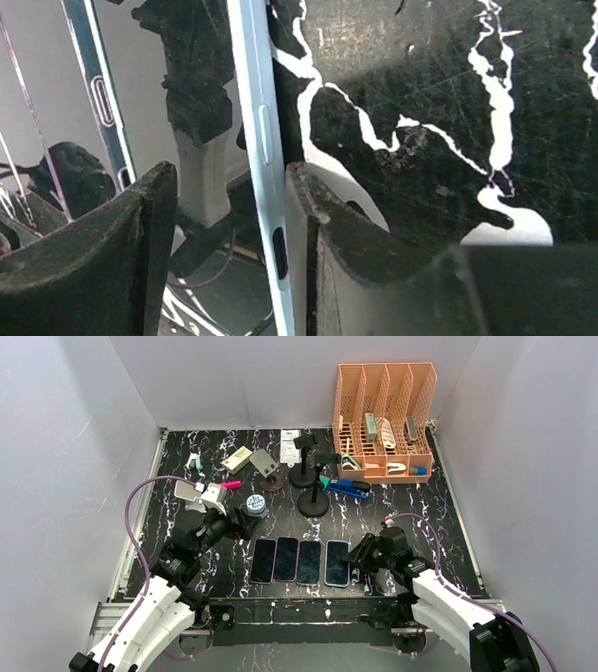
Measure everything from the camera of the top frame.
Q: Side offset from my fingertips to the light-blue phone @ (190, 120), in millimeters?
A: 13 mm left.
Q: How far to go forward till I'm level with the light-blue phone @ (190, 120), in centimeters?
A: 2.2 cm.
